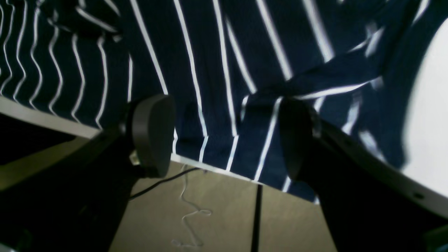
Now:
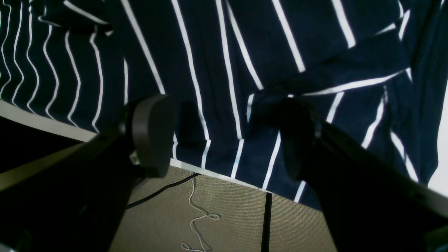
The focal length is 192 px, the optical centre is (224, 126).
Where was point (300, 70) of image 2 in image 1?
[287, 77]
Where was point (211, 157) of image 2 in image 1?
[208, 152]
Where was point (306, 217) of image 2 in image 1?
[295, 212]
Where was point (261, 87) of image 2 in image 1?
[254, 91]
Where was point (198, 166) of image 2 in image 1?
[196, 160]
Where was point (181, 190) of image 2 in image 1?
[173, 187]
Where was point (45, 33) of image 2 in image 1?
[50, 34]
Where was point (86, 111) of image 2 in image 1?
[90, 108]
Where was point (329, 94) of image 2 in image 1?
[311, 98]
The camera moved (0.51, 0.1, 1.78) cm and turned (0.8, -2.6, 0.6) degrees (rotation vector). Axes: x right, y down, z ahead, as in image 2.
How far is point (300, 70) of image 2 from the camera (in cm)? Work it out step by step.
In image 1: (287, 77)
Lens distortion: small
With the camera's turn undone = (287, 77) rotated by (-0.8, 2.6, -0.6) degrees = (296, 78)
Parallax in y = 78 - 70 = 8 px, too small to triangulate
Estimated depth ≈ 11.2 cm
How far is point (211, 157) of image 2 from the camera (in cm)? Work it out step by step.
In image 1: (208, 152)
Lens distortion: small
With the camera's turn undone = (208, 152) rotated by (-0.8, 2.6, -0.6) degrees = (217, 155)
Parallax in x = 217 - 211 = 6 px, too small to triangulate
Estimated depth ≈ 16.4 cm
